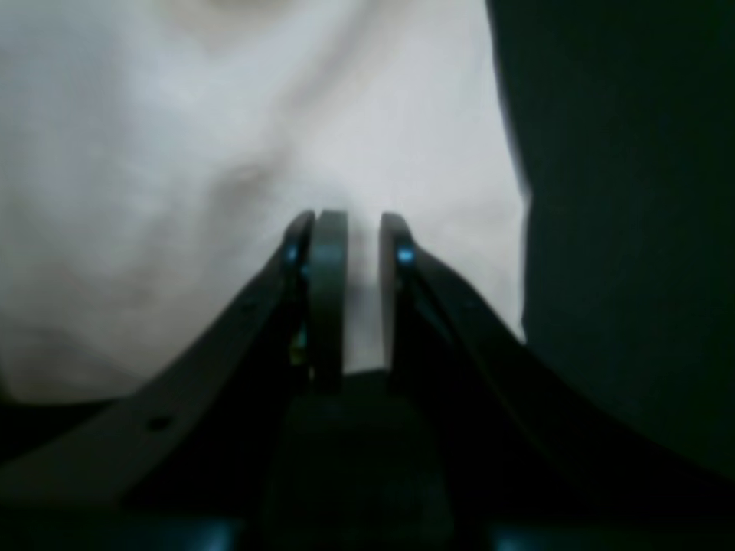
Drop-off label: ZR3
(1) Quick one: depth of the spot located at (134, 192)?
Solution: Roughly 165 millimeters.
(2) Let me know the depth of the surface at (291, 207).
Solution: The depth is 164 millimeters.
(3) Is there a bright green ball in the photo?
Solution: No, there is no bright green ball in the photo.
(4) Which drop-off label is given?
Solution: ZR3
(5) I need the actual distance from the spot located at (134, 192) to the surface at (658, 198), not the on-screen one.
Solution: My estimate is 201 millimeters.
(6) For my depth test, please say which of the surface at (93, 350) and the surface at (499, 45) is the farther object.
Solution: The surface at (93, 350) is the more distant one.
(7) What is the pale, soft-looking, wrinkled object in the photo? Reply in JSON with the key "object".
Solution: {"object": "cloth"}
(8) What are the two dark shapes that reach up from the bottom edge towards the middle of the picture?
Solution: Gripper fingers
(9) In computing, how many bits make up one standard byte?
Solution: Eight bits
